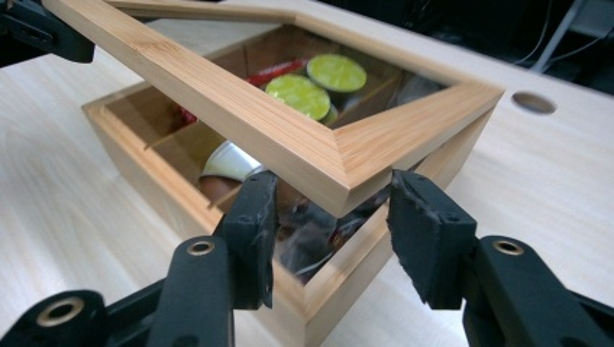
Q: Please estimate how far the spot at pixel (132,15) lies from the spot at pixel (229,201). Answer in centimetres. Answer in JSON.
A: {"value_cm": 15.8}
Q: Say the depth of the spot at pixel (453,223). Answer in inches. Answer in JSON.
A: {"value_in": 2.7}
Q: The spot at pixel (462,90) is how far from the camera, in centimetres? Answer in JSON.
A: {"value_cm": 22.8}
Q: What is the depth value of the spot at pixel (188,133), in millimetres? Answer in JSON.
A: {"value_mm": 223}
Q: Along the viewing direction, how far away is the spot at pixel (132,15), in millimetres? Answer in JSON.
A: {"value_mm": 224}
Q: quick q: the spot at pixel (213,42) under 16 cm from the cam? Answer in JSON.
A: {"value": false}
